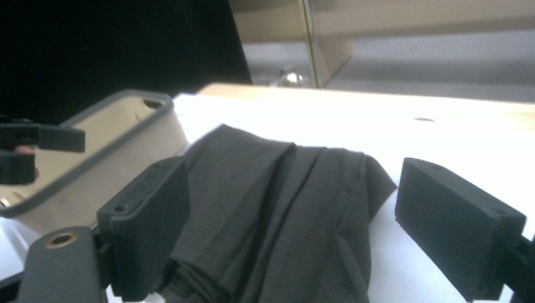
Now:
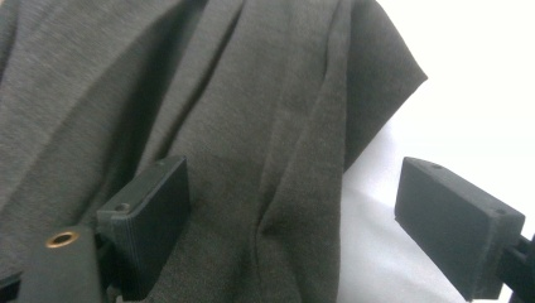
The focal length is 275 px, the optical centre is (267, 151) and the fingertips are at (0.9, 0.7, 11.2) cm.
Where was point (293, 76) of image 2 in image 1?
[346, 179]
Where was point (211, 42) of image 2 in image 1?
[303, 169]
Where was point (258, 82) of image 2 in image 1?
[328, 184]
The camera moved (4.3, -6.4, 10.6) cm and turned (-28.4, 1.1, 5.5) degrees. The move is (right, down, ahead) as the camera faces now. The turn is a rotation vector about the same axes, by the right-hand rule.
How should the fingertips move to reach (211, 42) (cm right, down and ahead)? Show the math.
In image 1: (303, 169)
Lens distortion: small
Corrected for the turn = (303, 169) rotated by (28.4, -1.1, -5.5) degrees = (296, 21)
Disparity in x = 296 − 211 = 85 px
Pixels from centre = 296 − 267 = 29 px
Depth = (focal length × move right − pixels from centre × move ahead) ÷ disparity = (275 × 4.3 − 29 × 10.6) ÷ 85 = (1182.5 − 307.4) ÷ 85 = 875.1 ÷ 85 = 10.3 cm
Right of the camera = (x − centre x) × depth ÷ focal length = (211 − 267) × 10.3 ÷ 275 = -2.1 cm
Down from the camera = (y − centre y) × depth ÷ focal length = (42 − 151) × 10.3 ÷ 275 = -4.1 cm
From the fingertips = (right, down, depth) − fingertips = (-2.1, -4.1, 10.3) − (0.9, 0.7, 11.2) = (-3.0, -4.8, -0.9) cm
If I closed now, would that point be between the fingertips? no
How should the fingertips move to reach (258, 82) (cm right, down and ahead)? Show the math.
In image 1: (328, 184)
Lens distortion: small
Corrected for the turn = (328, 184) rotated by (28.4, -1.1, -5.5) degrees = (323, 36)
Disparity in x = 323 − 258 = 65 px
Pixels from centre = 323 − 267 = 56 px
Depth = (focal length × move right − pixels from centre × move ahead) ÷ disparity = (275 × 4.3 − 56 × 10.6) ÷ 65 = (1182.5 − 593.6) ÷ 65 = 588.9 ÷ 65 = 9.1 cm
Right of the camera = (x − centre x) × depth ÷ focal length = (258 − 267) × 9.1 ÷ 275 = -0.3 cm
Down from the camera = (y − centre y) × depth ÷ focal length = (82 − 151) × 9.1 ÷ 275 = -2.3 cm
From the fingertips = (right, down, depth) − fingertips = (-0.3, -2.3, 9.1) − (0.9, 0.7, 11.2) = (-1.2, -3.0, -2.1) cm
If I closed now, would that point be between the fingertips? no
